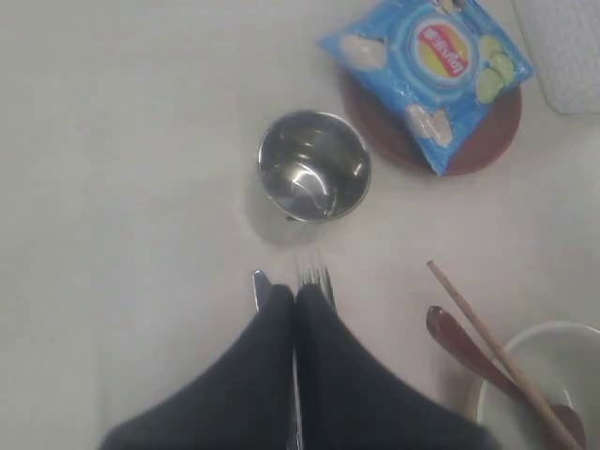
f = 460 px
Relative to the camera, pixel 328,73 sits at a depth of 378mm.
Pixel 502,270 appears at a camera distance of 358mm.
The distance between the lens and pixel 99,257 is 302mm.
